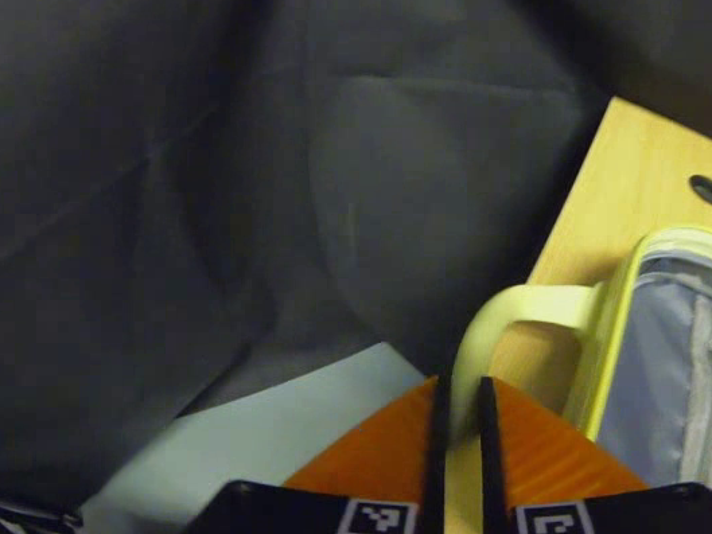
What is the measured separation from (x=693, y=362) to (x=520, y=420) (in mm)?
151

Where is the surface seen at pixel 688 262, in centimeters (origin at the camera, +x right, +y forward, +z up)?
(19.8, 20.5, -0.4)

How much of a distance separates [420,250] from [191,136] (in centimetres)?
34.4

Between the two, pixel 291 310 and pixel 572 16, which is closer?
pixel 572 16

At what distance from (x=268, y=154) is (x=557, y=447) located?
0.47 metres

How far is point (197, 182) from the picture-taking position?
46.7 centimetres

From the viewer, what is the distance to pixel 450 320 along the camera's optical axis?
2.264ft

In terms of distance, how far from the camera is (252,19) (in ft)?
1.20

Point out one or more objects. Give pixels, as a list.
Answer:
- wooden table (656, 163)

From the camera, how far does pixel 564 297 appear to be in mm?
193

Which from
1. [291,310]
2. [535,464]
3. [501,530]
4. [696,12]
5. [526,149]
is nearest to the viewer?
[501,530]

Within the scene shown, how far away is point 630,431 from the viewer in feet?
0.54

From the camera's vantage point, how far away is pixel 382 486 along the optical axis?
90 millimetres

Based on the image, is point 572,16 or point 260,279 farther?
point 260,279

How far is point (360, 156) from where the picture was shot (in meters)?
0.51

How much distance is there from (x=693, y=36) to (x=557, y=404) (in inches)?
18.02

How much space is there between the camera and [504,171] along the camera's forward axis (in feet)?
1.67

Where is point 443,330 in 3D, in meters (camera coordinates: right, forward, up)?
(0.143, 0.709, -0.123)
